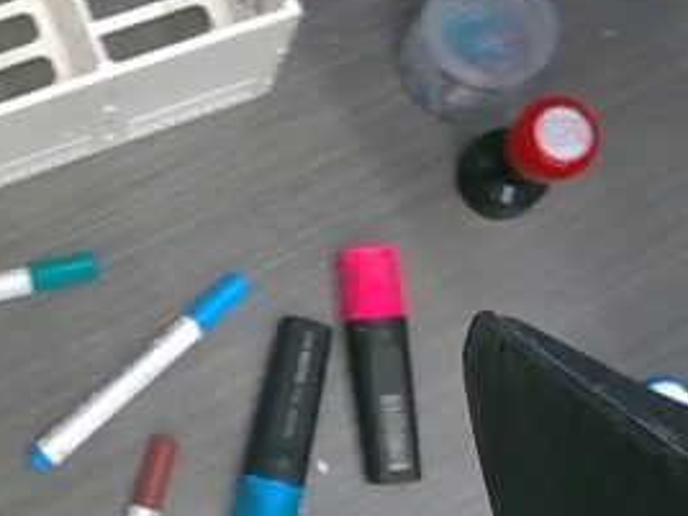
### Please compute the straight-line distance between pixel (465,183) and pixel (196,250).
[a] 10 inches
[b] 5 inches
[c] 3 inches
b

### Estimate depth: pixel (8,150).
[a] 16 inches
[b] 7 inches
a

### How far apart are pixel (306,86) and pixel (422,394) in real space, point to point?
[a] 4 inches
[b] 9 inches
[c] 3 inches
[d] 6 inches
d

